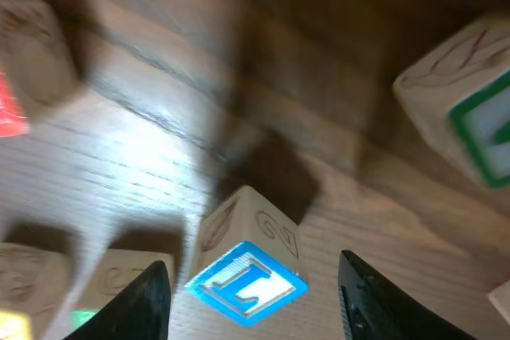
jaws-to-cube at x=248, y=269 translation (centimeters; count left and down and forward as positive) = -0.2, -0.3, 0.2
